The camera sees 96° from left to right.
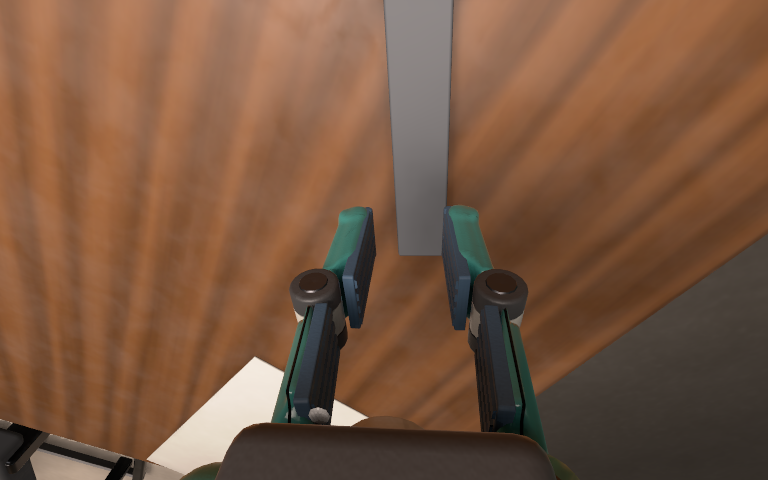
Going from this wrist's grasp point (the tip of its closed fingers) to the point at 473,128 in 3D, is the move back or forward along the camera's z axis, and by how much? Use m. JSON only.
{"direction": "forward", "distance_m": 0.106}

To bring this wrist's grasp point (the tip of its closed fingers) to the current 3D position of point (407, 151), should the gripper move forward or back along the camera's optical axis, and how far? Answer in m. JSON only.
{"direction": "forward", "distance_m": 0.112}

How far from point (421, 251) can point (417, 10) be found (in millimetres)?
171

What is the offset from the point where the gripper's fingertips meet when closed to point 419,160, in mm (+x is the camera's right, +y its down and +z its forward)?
(16, -62, 115)

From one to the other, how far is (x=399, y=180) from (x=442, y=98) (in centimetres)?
6.4

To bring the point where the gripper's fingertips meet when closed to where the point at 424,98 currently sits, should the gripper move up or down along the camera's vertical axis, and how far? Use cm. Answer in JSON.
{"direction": "up", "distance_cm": 9.7}

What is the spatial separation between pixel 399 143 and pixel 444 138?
0.102 ft

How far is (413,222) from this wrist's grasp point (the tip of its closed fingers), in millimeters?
147

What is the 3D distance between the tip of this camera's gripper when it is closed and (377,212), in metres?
0.155

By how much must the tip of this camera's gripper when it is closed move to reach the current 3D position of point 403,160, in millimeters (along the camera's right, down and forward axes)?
(5, -62, 116)

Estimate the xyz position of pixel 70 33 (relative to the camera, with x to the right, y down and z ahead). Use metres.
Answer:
(-0.209, -0.138, 0.233)

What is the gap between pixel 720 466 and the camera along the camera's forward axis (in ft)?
6.590

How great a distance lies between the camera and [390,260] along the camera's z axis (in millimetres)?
315

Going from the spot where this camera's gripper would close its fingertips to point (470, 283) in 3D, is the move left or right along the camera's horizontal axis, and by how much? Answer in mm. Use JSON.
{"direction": "right", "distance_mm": 19}

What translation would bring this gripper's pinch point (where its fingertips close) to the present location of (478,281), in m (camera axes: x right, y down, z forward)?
(0.018, 0.007, -0.035)

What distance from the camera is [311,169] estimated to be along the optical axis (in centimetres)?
27.2

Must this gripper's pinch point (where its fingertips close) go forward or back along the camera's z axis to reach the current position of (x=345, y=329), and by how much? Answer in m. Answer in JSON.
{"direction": "back", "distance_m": 0.022}

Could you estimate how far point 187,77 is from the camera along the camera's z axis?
0.794ft

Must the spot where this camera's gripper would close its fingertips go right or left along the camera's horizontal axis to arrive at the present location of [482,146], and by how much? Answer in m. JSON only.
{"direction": "right", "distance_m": 0.061}

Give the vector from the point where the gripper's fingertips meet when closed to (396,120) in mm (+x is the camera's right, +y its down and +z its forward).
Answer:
(-1, -86, 101)
